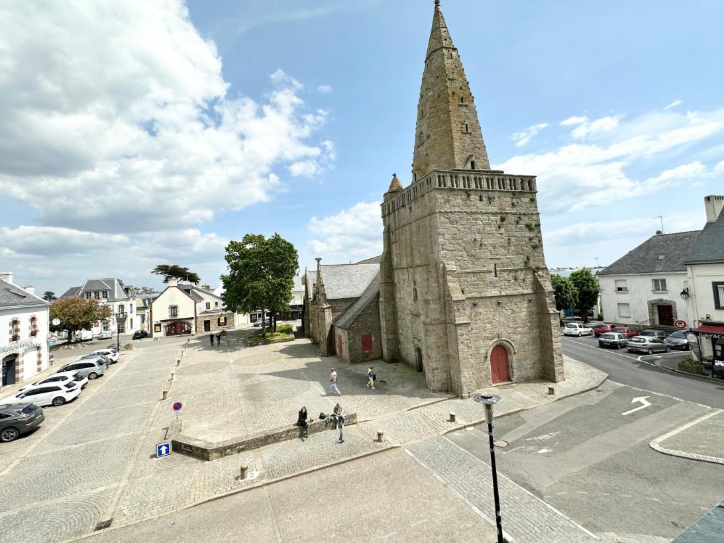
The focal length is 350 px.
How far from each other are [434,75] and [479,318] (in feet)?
47.5

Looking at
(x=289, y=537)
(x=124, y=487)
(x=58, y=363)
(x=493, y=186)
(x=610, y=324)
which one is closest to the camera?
(x=289, y=537)

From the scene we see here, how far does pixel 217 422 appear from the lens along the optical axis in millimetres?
15993

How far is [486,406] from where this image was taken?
8.11 meters

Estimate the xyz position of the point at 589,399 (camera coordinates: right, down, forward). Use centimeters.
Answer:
(1124, 630, 1761)

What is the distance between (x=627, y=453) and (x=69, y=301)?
166 ft

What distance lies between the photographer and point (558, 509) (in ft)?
32.1

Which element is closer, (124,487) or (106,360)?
(124,487)

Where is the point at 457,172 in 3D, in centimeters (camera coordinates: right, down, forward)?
(523, -547, 1907)

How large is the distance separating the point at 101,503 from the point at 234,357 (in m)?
20.4

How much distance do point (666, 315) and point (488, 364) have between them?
28276 millimetres

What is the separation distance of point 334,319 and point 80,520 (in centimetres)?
2139

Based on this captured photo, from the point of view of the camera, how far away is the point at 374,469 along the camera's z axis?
1188cm

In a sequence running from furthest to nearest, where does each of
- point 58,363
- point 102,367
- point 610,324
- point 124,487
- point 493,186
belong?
point 610,324, point 58,363, point 102,367, point 493,186, point 124,487

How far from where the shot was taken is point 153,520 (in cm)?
974

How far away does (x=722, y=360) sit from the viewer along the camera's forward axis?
20.9 m

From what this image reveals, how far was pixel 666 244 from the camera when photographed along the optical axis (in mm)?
36720

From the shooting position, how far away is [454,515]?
378 inches

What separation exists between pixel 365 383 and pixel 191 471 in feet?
35.1

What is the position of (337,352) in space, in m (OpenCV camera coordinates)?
(-2.05, 6.68, 28.87)

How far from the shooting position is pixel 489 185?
1979 centimetres

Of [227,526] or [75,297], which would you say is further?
[75,297]
